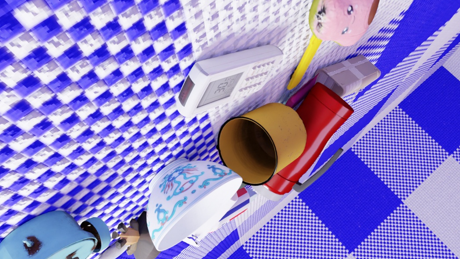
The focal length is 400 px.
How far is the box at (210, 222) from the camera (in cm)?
65.8
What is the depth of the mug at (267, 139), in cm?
59.5
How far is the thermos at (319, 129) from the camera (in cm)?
67.0
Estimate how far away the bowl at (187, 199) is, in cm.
54.8
